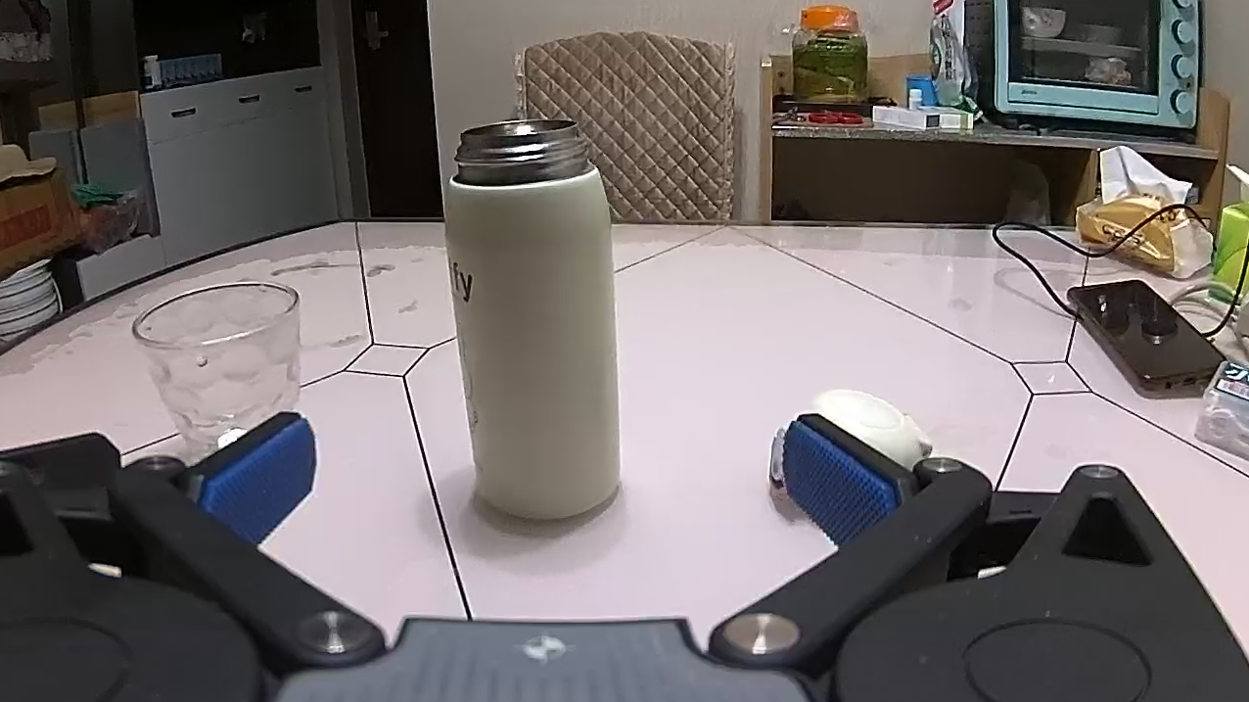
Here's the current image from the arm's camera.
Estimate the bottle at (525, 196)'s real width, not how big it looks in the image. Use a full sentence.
The bottle at (525, 196) has a width of 6.1 cm.

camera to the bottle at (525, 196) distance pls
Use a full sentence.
The bottle at (525, 196) sits 25.8 cm from the camera.

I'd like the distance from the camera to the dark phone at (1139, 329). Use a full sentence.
From the lens, the dark phone at (1139, 329) is about 37.2 cm away.

